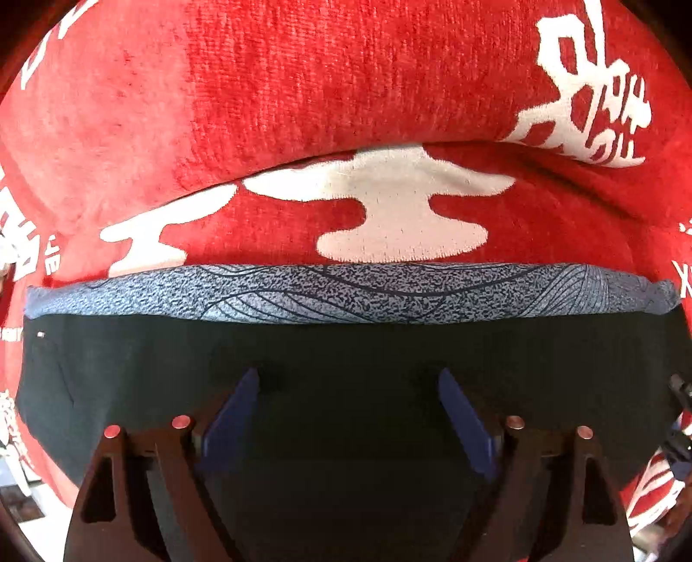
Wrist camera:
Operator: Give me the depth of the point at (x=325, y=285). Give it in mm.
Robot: 122 mm
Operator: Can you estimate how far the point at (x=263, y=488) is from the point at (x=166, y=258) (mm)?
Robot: 136 mm
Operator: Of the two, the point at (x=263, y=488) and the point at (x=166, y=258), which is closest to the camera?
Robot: The point at (x=263, y=488)
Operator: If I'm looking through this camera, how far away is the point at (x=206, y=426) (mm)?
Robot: 68 mm
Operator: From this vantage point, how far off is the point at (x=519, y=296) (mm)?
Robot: 116 mm
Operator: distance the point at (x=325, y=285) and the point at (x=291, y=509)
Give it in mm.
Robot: 115 mm
